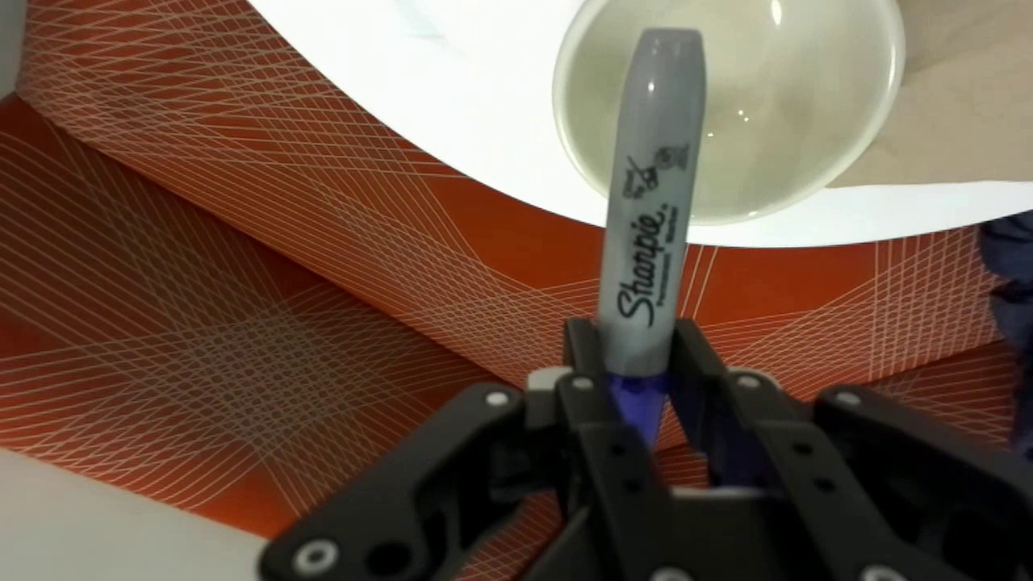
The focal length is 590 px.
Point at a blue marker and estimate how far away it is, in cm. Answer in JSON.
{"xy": [652, 202], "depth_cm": 14.6}
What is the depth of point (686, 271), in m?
0.74
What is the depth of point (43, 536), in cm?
64.1
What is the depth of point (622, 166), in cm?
14.8
